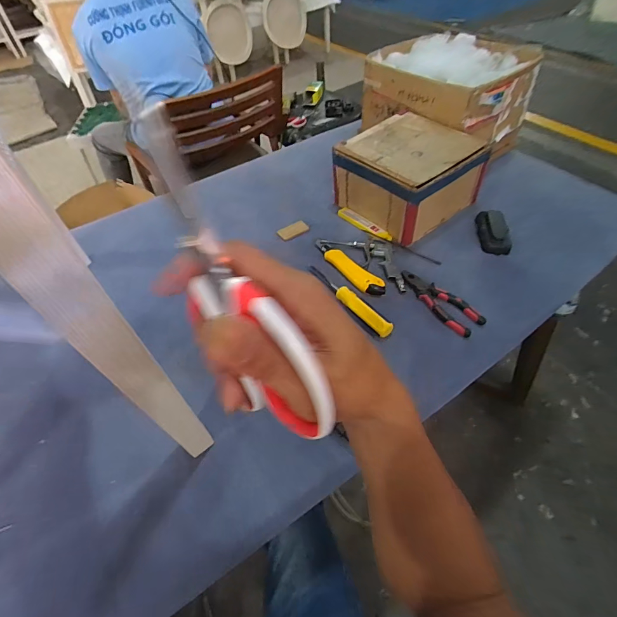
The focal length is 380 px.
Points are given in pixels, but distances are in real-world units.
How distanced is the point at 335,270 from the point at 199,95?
96.1 centimetres

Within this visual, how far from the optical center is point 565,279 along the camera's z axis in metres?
0.69

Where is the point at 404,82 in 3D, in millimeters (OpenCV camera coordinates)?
(206, -486, 809)

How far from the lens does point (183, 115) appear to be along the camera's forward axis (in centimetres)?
127.0

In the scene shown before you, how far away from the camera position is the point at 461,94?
2.392 ft

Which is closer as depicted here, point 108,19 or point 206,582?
point 206,582

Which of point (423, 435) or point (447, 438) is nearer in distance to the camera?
point (423, 435)

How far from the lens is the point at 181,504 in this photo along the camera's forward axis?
45.4cm

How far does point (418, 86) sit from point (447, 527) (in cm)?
81.6

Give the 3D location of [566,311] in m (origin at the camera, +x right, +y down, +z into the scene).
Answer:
(0.572, 0.006, 0.833)

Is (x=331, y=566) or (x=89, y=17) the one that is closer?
(x=331, y=566)

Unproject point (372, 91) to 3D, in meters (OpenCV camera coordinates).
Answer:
(0.151, -0.512, 0.888)

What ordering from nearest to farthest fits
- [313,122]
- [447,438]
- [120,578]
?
[120,578]
[447,438]
[313,122]

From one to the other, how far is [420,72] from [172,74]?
1.05m

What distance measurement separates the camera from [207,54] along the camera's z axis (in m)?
1.56

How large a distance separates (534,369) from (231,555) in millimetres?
1057

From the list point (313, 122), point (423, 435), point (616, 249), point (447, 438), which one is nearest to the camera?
point (423, 435)

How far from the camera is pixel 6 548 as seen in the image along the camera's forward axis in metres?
0.43

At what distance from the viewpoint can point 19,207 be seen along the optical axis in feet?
0.68

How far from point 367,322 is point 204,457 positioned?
11.92 inches

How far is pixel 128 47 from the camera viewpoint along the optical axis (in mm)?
1352

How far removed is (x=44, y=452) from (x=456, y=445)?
1.20 metres

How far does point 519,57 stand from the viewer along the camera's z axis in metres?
0.82
